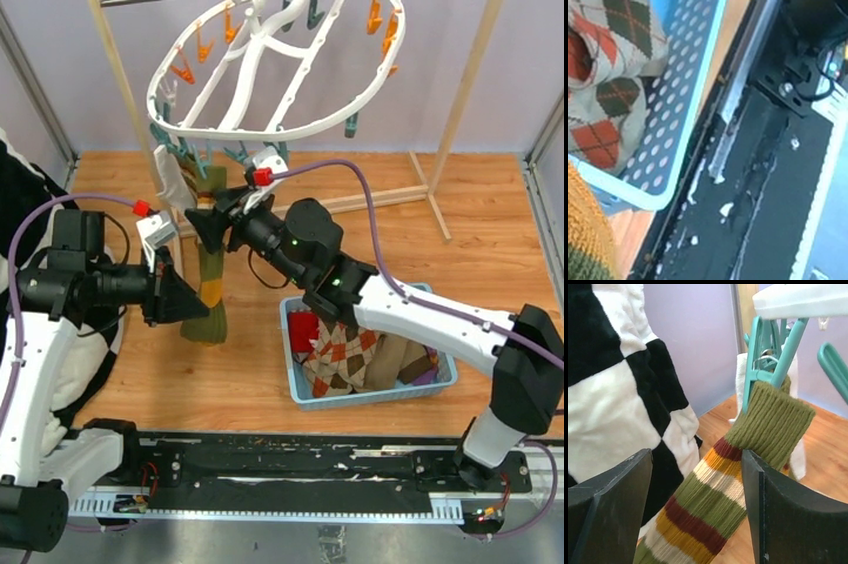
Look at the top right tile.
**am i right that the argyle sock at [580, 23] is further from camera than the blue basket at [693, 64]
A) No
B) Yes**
A

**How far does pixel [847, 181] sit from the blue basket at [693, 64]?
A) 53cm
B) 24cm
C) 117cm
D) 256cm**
B

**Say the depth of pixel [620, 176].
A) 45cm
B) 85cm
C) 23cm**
A

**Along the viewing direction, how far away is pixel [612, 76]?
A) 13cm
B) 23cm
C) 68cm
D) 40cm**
D

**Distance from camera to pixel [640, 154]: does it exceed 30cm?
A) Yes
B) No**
A

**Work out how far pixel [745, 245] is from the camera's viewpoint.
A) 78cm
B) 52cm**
B

